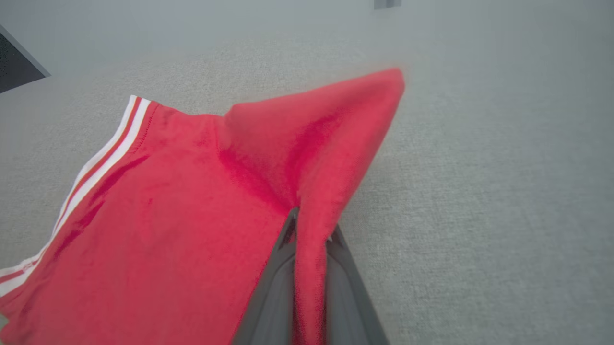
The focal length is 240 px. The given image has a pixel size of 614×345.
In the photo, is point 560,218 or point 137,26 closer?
point 560,218

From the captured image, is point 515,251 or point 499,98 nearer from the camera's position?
point 515,251

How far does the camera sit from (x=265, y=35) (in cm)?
31.4

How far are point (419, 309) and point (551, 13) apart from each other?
371mm

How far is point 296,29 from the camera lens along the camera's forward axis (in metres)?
0.31

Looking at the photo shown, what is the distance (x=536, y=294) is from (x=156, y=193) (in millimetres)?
222

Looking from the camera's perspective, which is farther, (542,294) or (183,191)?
(183,191)

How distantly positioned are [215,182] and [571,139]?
247mm

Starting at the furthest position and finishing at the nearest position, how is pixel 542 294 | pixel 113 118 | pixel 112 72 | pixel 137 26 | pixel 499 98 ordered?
pixel 137 26 > pixel 112 72 > pixel 113 118 > pixel 499 98 > pixel 542 294

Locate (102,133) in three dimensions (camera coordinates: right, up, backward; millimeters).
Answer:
(-195, 36, -223)

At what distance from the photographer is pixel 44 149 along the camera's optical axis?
0.23 meters

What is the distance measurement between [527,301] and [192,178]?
202 millimetres

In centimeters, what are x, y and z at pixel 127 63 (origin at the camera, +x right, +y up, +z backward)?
(-25.1, 15.3, -32.8)

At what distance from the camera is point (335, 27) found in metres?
0.30

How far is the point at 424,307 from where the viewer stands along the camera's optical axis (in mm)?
116

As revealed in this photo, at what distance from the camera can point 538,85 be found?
7.47 inches

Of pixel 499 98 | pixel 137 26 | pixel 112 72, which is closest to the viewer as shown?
pixel 499 98

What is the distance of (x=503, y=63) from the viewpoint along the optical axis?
0.21 meters

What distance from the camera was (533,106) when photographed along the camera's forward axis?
17.8cm

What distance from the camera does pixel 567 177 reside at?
0.466 feet

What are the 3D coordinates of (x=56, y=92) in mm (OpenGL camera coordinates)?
(-341, 108, -309)

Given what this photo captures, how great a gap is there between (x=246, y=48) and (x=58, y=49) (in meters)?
0.65

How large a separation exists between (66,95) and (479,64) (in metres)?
0.48
